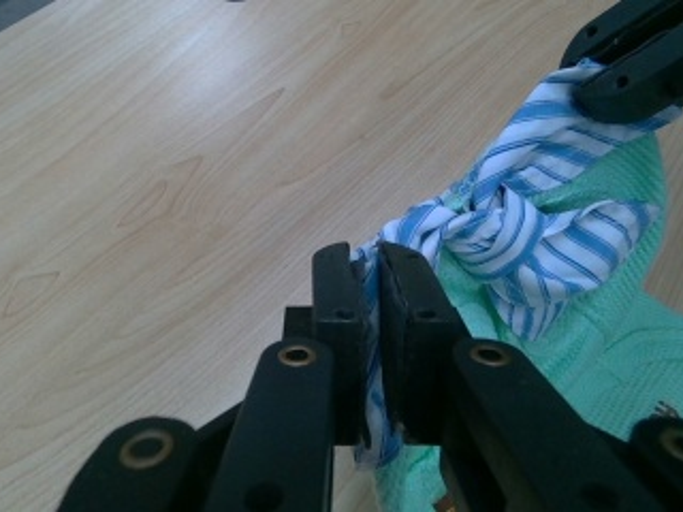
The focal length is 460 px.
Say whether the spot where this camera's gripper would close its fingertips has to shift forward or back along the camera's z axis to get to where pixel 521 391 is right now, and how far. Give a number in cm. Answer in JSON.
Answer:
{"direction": "back", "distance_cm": 5.1}

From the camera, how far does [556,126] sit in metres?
0.110

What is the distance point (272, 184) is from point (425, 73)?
0.433ft

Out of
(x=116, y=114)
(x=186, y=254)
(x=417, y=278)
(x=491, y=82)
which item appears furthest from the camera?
(x=491, y=82)

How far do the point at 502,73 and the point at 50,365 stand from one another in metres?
0.313

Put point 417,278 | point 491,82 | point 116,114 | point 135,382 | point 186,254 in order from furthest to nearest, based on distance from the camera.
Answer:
1. point 491,82
2. point 116,114
3. point 186,254
4. point 135,382
5. point 417,278

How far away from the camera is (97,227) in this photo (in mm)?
240

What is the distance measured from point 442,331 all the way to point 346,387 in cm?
1.8

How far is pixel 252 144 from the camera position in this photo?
0.271 m

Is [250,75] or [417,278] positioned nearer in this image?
[417,278]

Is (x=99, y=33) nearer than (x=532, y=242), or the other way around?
(x=532, y=242)

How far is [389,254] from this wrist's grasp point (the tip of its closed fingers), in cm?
2.1

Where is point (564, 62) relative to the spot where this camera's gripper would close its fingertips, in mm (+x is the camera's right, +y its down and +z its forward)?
(62, -64, 25)

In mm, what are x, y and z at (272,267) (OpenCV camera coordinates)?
(-36, 6, 236)

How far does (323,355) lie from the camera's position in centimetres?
7.1

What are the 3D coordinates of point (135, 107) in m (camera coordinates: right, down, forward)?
(-0.128, -0.092, 0.280)

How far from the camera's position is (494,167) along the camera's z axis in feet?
0.352

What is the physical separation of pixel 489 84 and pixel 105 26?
0.866 ft

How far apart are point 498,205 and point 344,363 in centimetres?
5.6

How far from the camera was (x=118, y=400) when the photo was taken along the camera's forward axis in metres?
0.202

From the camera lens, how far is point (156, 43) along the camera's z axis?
0.306m

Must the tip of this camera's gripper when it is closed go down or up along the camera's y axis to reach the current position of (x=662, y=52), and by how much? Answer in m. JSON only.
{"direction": "up", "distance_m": 0.058}

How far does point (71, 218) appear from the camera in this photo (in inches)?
9.51

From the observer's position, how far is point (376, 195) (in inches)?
10.21

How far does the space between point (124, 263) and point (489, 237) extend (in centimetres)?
19.2

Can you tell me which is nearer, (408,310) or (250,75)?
(408,310)

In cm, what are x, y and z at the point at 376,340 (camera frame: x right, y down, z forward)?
(0.7, 1.7, 9.6)
